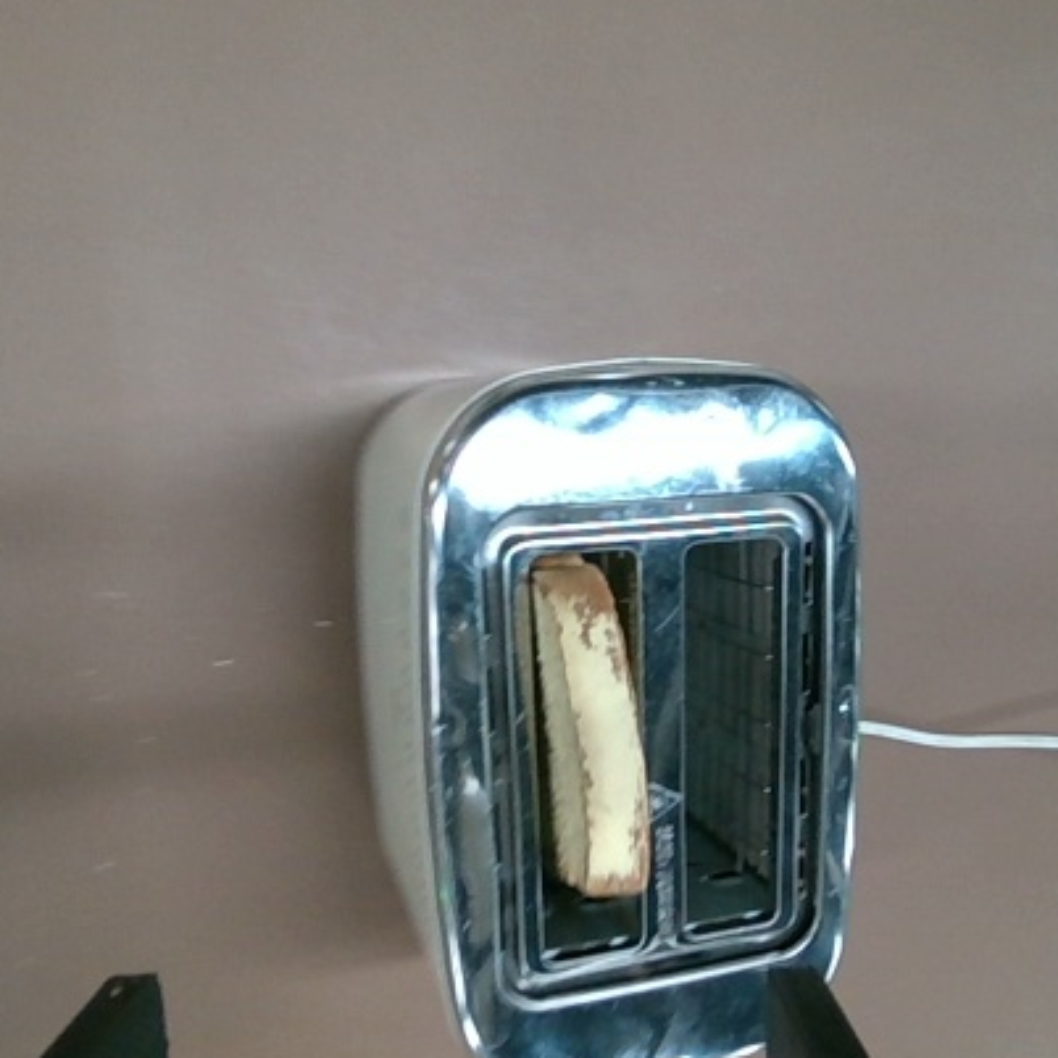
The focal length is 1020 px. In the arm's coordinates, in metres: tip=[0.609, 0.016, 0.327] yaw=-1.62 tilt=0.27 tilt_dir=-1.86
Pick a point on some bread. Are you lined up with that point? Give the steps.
Bread: at (590, 717)
Spot straight below the gripper: (326, 626)
Gap right in the image ≈ 0.063 m
Gap up in the image ≈ 0.005 m (as if seen from straight overhead; perspective puts the point's pixel below the landing spot)
Image right, in the arm's axes = (cos(yaw), sin(yaw)) = (cos(-1.62), sin(-1.62)) = (-0.049, -0.999)
Image up, in the arm's axes = (-sin(yaw), cos(yaw)) = (0.999, -0.049)
Move = gap right * image right + gap up * image up = 0.063 * (-0.049, -0.999) + 0.005 * (0.999, -0.049) = (0.002, -0.063) m
Target = tip + move = (0.609, 0.016) + (0.002, -0.063) = (0.611, -0.047) m
Length of the move = sqrt(0.002^2 + (-0.063)^2) = 0.063 m
Lined up (within 0.02 m)? 0.063 >= 0.02, so no
